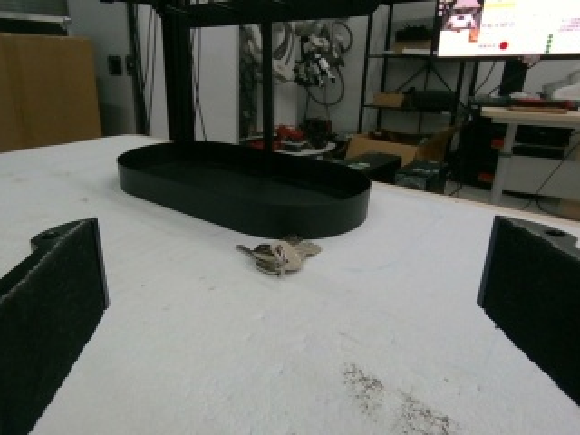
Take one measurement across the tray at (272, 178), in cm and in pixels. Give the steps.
Actual size ≈ 25.4 cm
Edges: (118, 167), (365, 212)
Size in the image = sqrt((365 - 118)^2 + (212 - 167)^2) = 251 px
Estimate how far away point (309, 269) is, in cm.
27.4
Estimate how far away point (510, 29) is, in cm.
143.0
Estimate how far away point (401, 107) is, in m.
2.985
